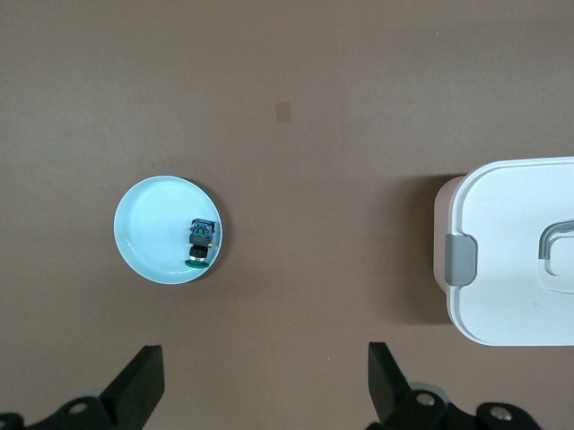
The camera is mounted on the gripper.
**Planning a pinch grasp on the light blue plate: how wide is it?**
Something like 185 mm.

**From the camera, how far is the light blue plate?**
It's roughly 596 mm from the lens.

